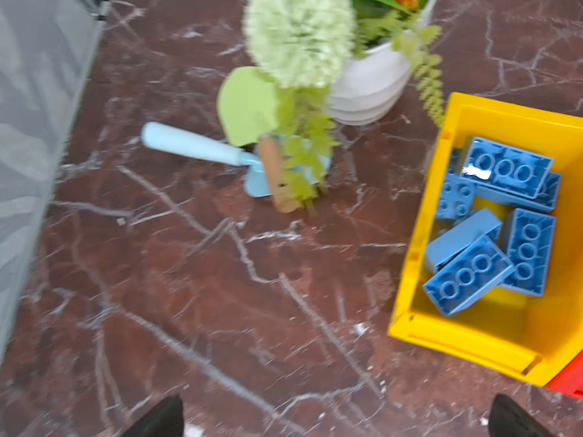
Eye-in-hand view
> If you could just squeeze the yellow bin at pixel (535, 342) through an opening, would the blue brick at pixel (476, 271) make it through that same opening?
yes
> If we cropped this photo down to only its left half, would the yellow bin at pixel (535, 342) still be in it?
no
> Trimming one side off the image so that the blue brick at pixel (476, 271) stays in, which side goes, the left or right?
left
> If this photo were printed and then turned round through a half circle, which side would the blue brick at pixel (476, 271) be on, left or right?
left
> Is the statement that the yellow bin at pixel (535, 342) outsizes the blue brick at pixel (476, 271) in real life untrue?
no
